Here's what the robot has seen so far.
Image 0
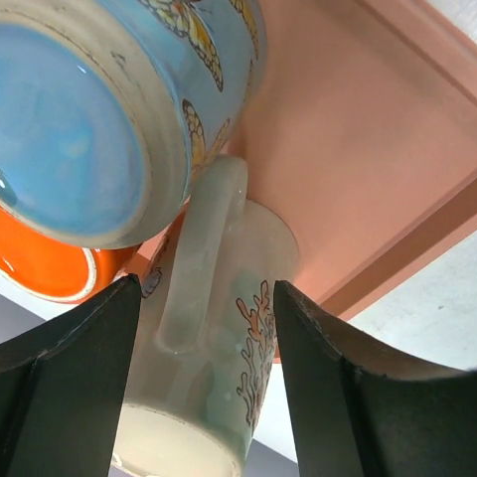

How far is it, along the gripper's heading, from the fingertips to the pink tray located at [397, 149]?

approximately 81 millimeters

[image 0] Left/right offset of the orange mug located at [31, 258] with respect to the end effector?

89 millimeters to the left

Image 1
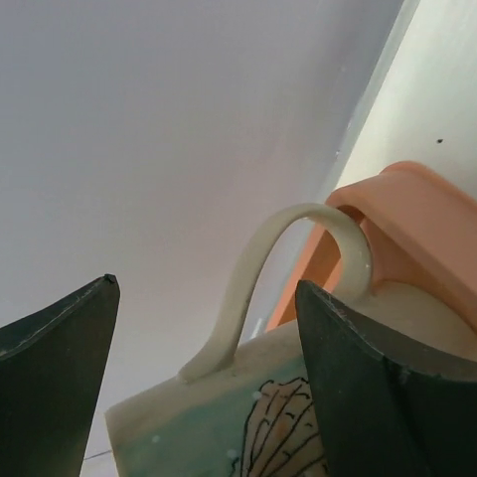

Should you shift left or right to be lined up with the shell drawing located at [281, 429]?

right

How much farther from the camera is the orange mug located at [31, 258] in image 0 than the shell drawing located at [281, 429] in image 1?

74 millimeters

